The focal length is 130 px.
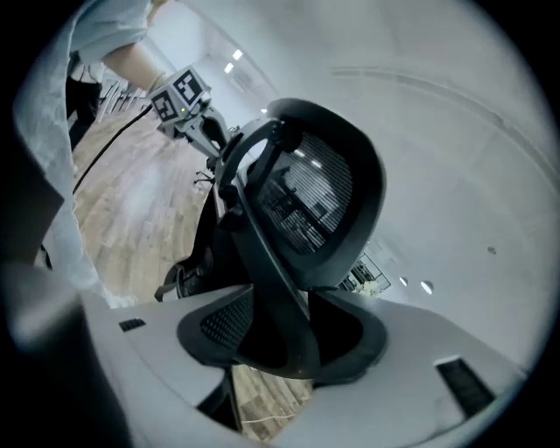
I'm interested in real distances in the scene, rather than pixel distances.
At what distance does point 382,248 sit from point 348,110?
18.043 feet

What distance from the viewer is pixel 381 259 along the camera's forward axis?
5428mm

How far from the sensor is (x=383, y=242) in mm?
4779

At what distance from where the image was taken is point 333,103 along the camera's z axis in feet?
6.861

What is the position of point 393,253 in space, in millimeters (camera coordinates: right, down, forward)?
(4655, 1347, 4457)

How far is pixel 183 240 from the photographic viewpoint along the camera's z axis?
111.7 cm

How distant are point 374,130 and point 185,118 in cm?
349.0

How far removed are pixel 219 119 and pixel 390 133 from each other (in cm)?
324.9

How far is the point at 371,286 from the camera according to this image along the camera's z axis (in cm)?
71.9

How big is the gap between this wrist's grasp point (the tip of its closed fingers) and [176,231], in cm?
145.4

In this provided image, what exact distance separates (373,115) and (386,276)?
689.3cm

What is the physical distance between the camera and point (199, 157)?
2.755 meters

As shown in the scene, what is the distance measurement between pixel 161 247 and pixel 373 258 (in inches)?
311.31

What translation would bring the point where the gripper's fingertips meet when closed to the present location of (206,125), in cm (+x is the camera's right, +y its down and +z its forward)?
(-16.9, -27.8, 13.8)

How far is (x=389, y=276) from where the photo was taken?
5206 mm

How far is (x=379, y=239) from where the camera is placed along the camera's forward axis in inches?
196.11

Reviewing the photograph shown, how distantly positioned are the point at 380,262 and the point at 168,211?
7.849m

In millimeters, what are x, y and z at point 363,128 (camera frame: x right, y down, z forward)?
(1906, -2177, 2403)

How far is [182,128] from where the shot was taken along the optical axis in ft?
0.603

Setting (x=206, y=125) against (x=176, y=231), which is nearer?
(x=206, y=125)

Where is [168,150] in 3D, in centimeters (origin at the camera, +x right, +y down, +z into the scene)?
(-215.8, -133.7, 185.9)
